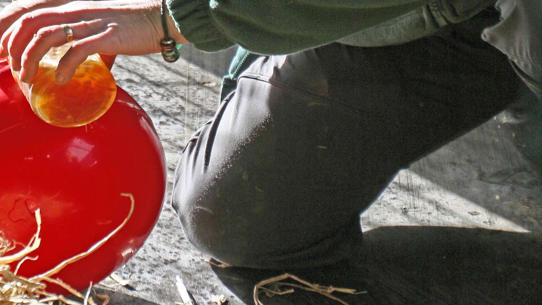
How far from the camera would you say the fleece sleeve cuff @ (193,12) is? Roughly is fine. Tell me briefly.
Maybe 1.3 m.

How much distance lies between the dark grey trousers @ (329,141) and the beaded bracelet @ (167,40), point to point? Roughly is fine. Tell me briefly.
Estimated: 0.3 m.

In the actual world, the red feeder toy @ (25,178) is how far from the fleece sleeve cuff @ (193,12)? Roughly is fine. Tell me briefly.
It's about 0.3 m.

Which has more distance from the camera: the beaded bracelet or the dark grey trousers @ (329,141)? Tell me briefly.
The dark grey trousers is more distant.

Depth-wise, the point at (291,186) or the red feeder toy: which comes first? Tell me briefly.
The red feeder toy, I think.

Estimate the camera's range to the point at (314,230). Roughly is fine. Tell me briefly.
It's 1.6 m away.

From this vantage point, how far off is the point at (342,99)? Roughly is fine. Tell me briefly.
Looks like 1.5 m.

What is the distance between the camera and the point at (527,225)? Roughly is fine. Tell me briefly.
1.7 m from the camera.

